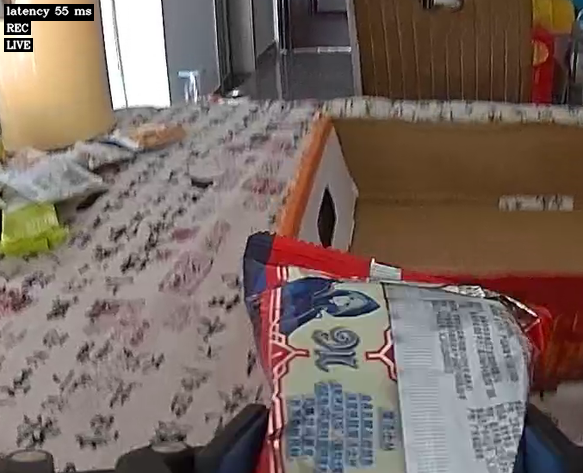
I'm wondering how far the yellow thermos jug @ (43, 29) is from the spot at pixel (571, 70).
roughly 210.4 centimetres

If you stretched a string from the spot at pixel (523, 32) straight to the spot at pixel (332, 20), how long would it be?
roughly 362.9 centimetres

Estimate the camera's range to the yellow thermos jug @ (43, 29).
roughly 62.2 centimetres

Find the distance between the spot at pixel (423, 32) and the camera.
roughly 120.2 centimetres

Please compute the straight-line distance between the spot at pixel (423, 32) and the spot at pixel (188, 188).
roughly 82.0 centimetres

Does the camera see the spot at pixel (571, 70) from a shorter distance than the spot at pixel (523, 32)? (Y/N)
N

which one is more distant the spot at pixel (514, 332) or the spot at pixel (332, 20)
the spot at pixel (332, 20)

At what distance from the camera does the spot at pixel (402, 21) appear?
roughly 119.2 centimetres

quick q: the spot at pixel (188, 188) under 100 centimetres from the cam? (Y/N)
Y

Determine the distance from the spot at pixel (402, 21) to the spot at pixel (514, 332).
roughly 115.7 centimetres

